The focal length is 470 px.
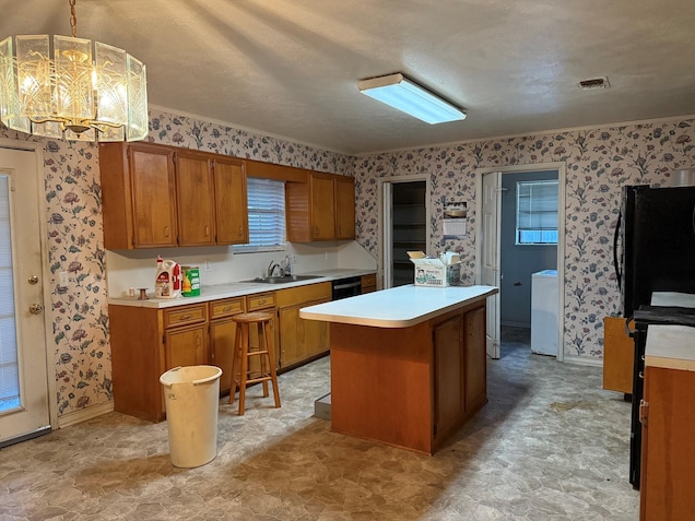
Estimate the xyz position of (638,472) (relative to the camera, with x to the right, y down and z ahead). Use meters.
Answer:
(1.51, 1.10, 2.45)

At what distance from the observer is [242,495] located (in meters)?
2.49

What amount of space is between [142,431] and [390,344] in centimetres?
186

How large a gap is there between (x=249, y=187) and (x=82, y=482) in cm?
314

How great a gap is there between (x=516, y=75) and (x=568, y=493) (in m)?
2.53

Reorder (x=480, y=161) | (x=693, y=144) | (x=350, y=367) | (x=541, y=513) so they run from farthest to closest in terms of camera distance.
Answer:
(x=480, y=161) > (x=693, y=144) > (x=350, y=367) > (x=541, y=513)

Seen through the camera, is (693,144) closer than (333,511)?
No

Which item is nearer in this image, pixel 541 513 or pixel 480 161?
pixel 541 513

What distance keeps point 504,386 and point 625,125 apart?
9.09 ft

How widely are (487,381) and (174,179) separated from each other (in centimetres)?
326

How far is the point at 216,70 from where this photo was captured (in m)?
2.94

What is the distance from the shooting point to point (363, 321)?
8.57 ft

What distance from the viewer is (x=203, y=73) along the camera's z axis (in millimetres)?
3008

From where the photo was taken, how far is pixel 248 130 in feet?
15.5

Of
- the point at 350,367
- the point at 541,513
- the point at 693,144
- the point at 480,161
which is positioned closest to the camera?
the point at 541,513

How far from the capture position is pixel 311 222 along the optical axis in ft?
17.8

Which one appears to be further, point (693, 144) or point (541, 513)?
point (693, 144)

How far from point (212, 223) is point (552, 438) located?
3.14m

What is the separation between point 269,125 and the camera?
4.54 metres

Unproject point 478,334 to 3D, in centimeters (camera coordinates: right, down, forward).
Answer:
(100, 57, 361)

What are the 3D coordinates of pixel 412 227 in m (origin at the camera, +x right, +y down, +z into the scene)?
(0.95, -0.48, 6.88)

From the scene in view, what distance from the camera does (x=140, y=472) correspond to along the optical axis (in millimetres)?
2737

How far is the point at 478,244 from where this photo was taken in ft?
17.7
